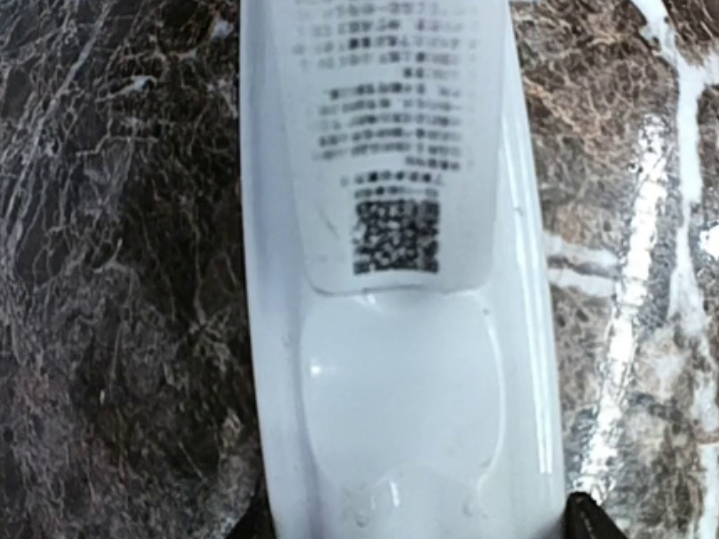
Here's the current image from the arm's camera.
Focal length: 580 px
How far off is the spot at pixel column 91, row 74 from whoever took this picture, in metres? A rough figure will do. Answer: Roughly 0.11 metres
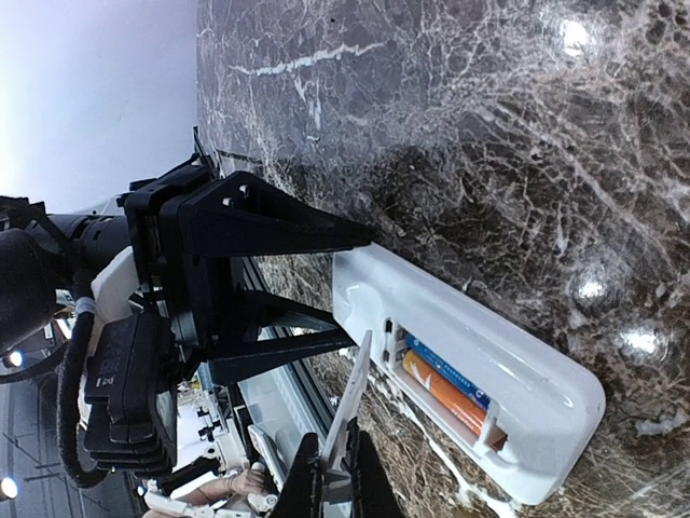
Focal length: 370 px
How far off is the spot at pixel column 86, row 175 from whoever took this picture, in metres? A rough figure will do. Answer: Roughly 0.59 metres
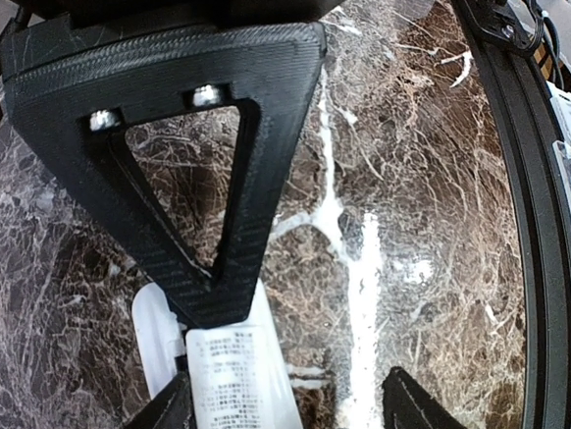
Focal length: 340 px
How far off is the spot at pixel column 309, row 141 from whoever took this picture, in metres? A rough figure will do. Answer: Roughly 0.16 metres
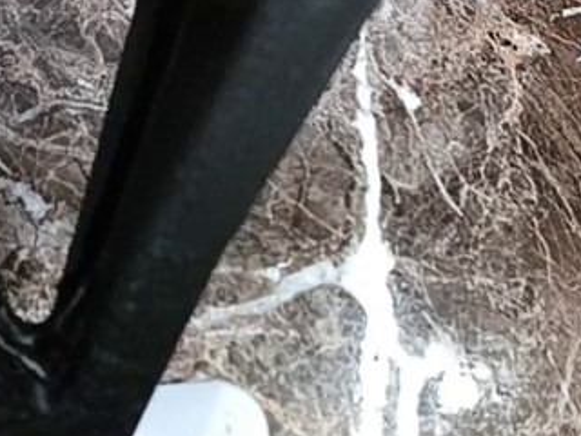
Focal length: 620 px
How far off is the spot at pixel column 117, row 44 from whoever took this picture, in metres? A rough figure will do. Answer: Roughly 0.16 metres
